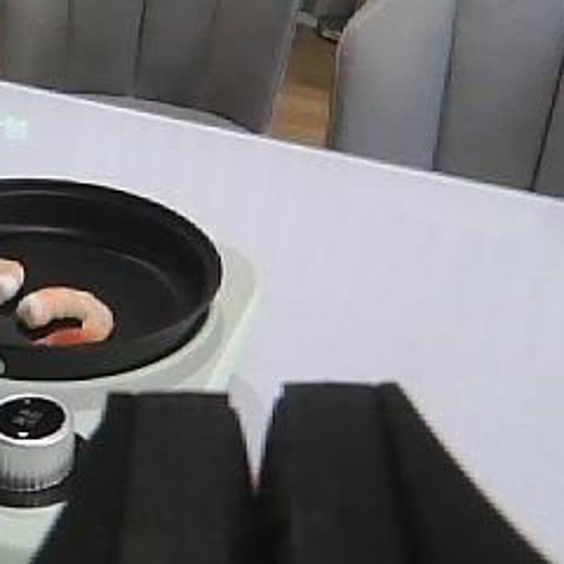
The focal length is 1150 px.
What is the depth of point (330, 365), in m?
0.619
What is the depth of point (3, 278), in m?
0.525
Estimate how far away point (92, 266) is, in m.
0.572
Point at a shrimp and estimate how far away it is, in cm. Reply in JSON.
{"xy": [55, 304], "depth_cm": 51.4}
